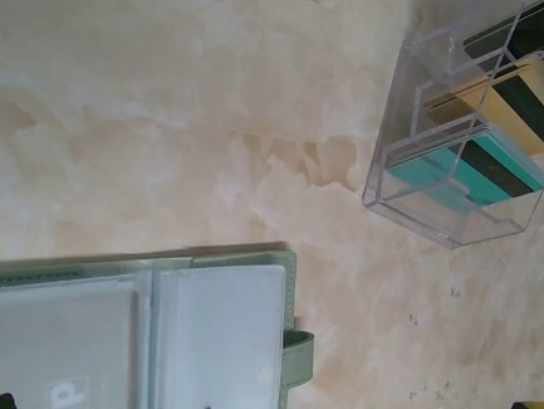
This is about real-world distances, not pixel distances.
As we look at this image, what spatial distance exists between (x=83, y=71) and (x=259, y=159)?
0.272 feet

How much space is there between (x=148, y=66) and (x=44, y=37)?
0.037 meters

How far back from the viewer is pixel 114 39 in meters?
0.175

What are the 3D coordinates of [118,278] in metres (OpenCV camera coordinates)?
(-0.056, 0.027, 0.176)

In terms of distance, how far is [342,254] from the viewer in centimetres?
26.4

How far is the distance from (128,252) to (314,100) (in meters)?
0.116

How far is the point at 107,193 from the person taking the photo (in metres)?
0.176

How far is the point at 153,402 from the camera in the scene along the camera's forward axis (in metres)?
0.185

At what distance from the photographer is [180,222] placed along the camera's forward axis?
0.647 ft

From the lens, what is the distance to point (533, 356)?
46.1cm

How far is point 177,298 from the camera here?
0.191m

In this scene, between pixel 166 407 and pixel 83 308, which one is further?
pixel 166 407

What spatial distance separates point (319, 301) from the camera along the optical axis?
256mm

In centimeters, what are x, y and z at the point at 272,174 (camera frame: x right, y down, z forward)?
(0.0, -1.3, 22.8)

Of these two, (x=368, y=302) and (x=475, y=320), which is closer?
(x=368, y=302)

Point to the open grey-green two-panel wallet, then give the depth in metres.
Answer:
[116, 376], 0.174 metres

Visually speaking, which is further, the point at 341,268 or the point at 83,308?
the point at 341,268

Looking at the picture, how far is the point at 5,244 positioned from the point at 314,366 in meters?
0.166
